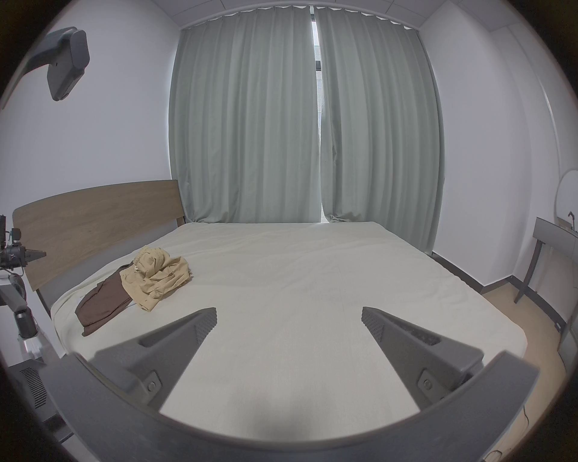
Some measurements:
the point at [215, 125] z distance from camera = 1.2 meters
the point at [296, 125] → the point at [301, 191] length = 0.6 meters
depth difference (the point at [250, 214] farther than the point at [296, 125]) = 0.3 meters
camera range to the point at [301, 191] = 1.4 meters
the point at [197, 139] distance from lens = 1.3 meters
the point at [200, 154] range from camera = 1.3 meters
distance camera to the point at [169, 215] = 1.3 meters
